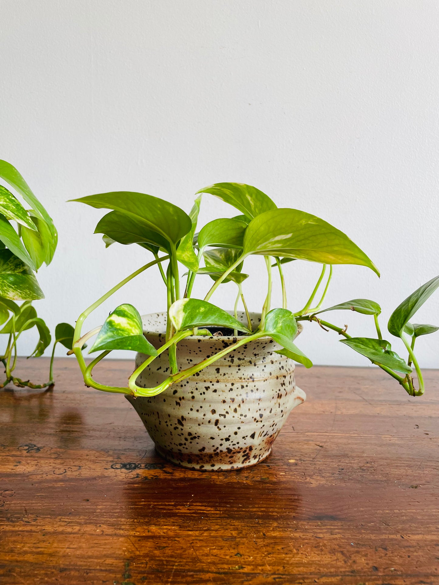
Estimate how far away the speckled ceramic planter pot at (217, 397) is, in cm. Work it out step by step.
Edges: (125, 396), (306, 396)
Real span ≈ 17.3 cm
Span in the image = 306 − 125 = 181 px
Focal length ≈ 430 px
Depth = focal length × real span ÷ span in the image = 430 × 17.3 ÷ 181 = 41.1 cm
